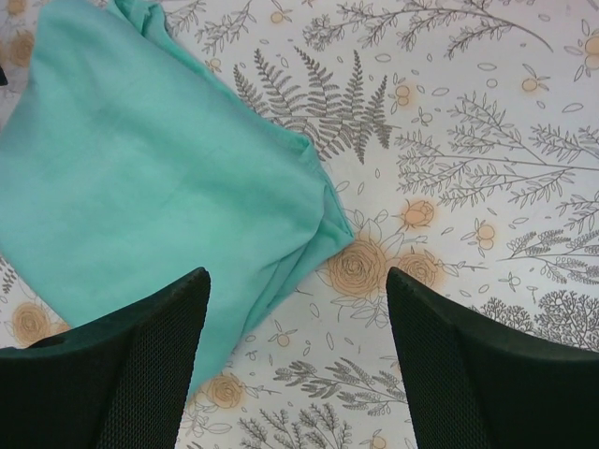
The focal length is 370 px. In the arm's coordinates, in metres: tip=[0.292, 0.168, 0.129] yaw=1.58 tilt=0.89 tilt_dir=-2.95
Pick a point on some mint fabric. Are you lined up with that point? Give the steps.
Mint fabric: pixel (142, 177)
Where the gripper would land if lowered vertically: (331, 256)
Gap right in the picture ≈ -0.133 m
Gap up in the picture ≈ 0.054 m
Picture right, in the arm's axes = (cos(yaw), sin(yaw)) = (cos(1.58), sin(1.58)) = (-0.009, 1.000)
Picture up, in the arm's axes = (-sin(yaw), cos(yaw)) = (-1.000, -0.009)
Move = gap right × picture right + gap up × picture up = -0.133 × (-0.009, 1.000) + 0.054 × (-1.000, -0.009) = (-0.053, -0.133) m
Target = tip + move = (0.292, 0.168) + (-0.053, -0.133) = (0.239, 0.035) m
Distance to move = √((-0.053)² + (-0.133)²) = 0.143 m
Lined up (within 0.02 m)? 0.143 ≥ 0.02, so no
